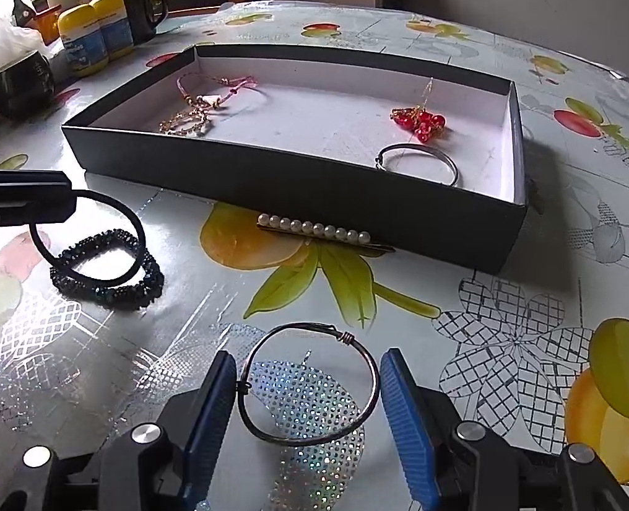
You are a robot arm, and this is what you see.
What depth would a depth sensor at the camera report for the pearl clip near column 324, row 231, in centimeters? Use a full sentence.
The distance from the camera to the pearl clip near column 324, row 231 is 18.1 centimeters.
Could you figure out which of the big table near column 526, row 357 and the spot at column 533, row 473 is farther away? Use a full sentence.
Of the big table near column 526, row 357 and the spot at column 533, row 473, the one sitting further away is the big table near column 526, row 357.
Find out if the spot at column 434, row 198 is farther than 8 centimeters from the camera
yes
What depth does the camera see the spot at column 498, row 153 at, in centimeters? Use a full sentence.
The spot at column 498, row 153 lies at roughly 23.7 centimeters from the camera.
What is the distance between the spot at column 498, row 153 and the pearl clip near column 324, row 231, measured point to point, in centimeters? Use a full sentence.
The direct distance between the spot at column 498, row 153 and the pearl clip near column 324, row 231 works out to 14.8 centimeters.
By what amount is the spot at column 224, row 114 deeper than the spot at column 577, row 417, in centimeters? Use a full sentence.
Seen from the camera, the spot at column 224, row 114 lies further off than the spot at column 577, row 417 by about 17.0 centimeters.
